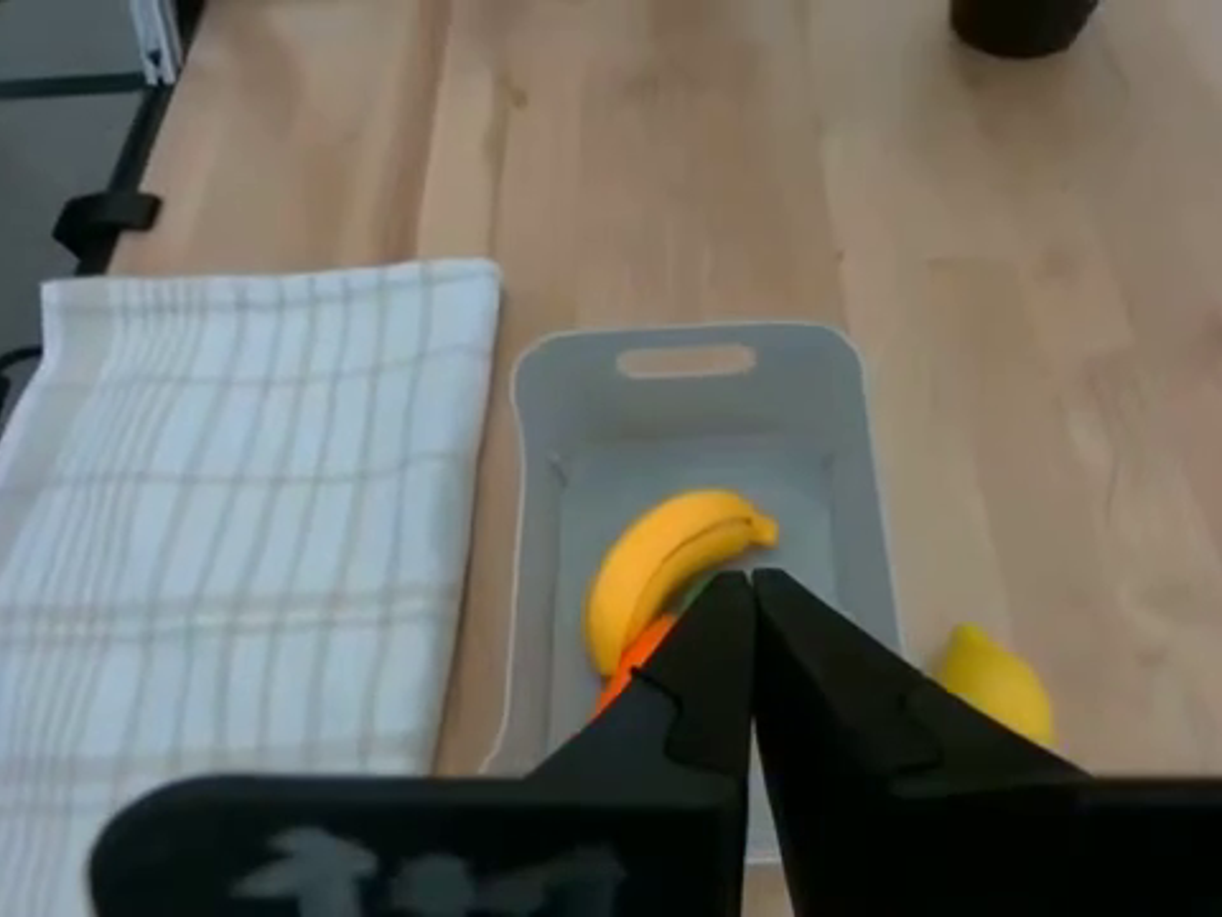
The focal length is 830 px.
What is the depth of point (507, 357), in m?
0.43
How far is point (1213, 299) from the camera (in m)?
0.42
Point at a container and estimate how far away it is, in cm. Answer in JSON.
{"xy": [665, 411], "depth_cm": 37.5}
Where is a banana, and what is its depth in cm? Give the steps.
Location: (698, 526)
Edges: (586, 627), (745, 500)
Size in the image = sqrt((745 - 586)^2 + (627 - 500)^2) = 203 px
True size ≈ 8.5 cm
Depth = focal length * true size / size in the image = 830 * 8.5 / 203 = 34.8 cm
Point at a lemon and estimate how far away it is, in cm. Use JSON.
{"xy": [986, 676], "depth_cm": 30.2}
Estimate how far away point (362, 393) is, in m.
0.41
